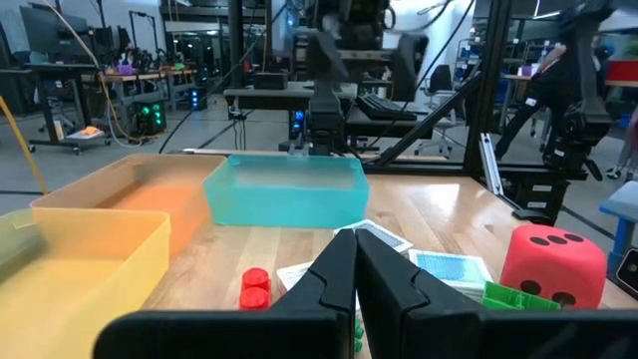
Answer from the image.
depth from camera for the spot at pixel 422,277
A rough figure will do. ~7 centimetres
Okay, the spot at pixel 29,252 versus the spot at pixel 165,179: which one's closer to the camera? The spot at pixel 29,252
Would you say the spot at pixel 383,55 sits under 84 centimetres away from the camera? Yes
